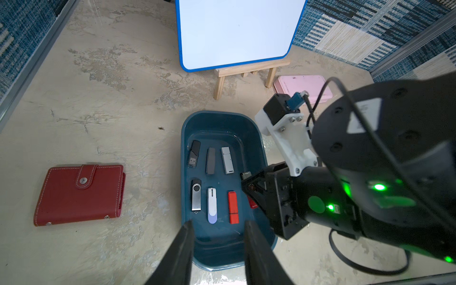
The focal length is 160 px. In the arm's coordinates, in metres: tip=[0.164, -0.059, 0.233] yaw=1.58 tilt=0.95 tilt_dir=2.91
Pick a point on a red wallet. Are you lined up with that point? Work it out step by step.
Red wallet: at (81, 194)
Going straight down, the gripper lands at: (183, 223)
Offset right in the image ≈ -0.158 m
Offset up in the image ≈ 0.038 m
Image right, in the arm's axes = (cos(yaw), sin(yaw)) = (cos(1.58), sin(1.58)) = (-0.009, 1.000)
Image up, in the arm's axes = (-sin(yaw), cos(yaw)) = (-1.000, -0.009)
Move = offset right × image right + offset up × image up = -0.158 × (-0.009, 1.000) + 0.038 × (-1.000, -0.009) = (-0.037, -0.158) m
Target = tip + move = (0.164, -0.059) + (-0.037, -0.158) = (0.127, -0.217) m
Distance to move = √((-0.037)² + (-0.158)²) = 0.162 m
Lined up (within 0.02 m)? 0.162 ≥ 0.02, so no
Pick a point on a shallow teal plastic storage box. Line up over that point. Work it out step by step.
Shallow teal plastic storage box: at (219, 129)
Going straight down, the gripper lands at: (183, 223)
Offset right in the image ≈ 0.062 m
Offset up in the image ≈ 0.180 m
Image right, in the arm's axes = (cos(yaw), sin(yaw)) = (cos(1.58), sin(1.58)) = (-0.009, 1.000)
Image up, in the arm's axes = (-sin(yaw), cos(yaw)) = (-1.000, -0.009)
Move = offset right × image right + offset up × image up = 0.062 × (-0.009, 1.000) + 0.180 × (-1.000, -0.009) = (-0.181, 0.060) m
Target = tip + move = (0.164, -0.059) + (-0.181, 0.060) = (-0.017, 0.001) m
Distance to move = √((-0.181)² + 0.060²) = 0.191 m
Lined up already (within 0.02 m)? 0.191 ≥ 0.02, so no
